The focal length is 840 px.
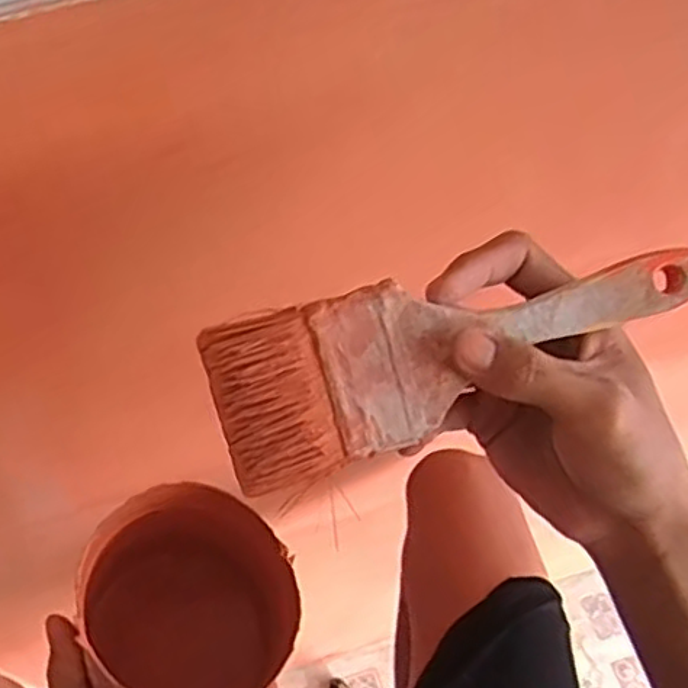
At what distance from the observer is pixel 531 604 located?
676 mm

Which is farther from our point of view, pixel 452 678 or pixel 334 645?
pixel 334 645

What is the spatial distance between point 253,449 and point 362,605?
1.674 m

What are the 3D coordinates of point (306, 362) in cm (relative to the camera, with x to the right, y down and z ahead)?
(-1.4, 0.7, 31.2)

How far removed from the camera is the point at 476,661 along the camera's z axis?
0.651 m

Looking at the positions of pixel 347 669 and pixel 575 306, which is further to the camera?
pixel 347 669

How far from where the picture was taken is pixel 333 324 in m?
0.315

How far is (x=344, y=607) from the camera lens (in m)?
1.904

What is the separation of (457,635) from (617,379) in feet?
1.303

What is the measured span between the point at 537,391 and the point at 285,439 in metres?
0.093

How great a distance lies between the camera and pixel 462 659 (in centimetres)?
64.9

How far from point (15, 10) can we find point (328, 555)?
66.72 inches

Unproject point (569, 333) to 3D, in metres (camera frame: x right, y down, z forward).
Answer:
(0.085, -0.003, 0.326)

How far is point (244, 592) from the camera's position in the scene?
1.113 ft

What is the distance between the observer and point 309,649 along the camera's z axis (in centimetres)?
199.9

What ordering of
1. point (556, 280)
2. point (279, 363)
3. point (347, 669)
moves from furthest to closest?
point (347, 669) → point (556, 280) → point (279, 363)

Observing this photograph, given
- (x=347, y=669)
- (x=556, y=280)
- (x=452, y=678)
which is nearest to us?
(x=556, y=280)

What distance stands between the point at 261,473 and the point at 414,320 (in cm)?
8.1

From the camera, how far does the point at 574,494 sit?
340 mm

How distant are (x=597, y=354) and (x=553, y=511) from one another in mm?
69

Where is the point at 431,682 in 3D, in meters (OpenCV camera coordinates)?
(0.068, 0.264, 0.644)

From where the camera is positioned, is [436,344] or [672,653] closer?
[436,344]

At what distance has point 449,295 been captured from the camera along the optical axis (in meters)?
0.322
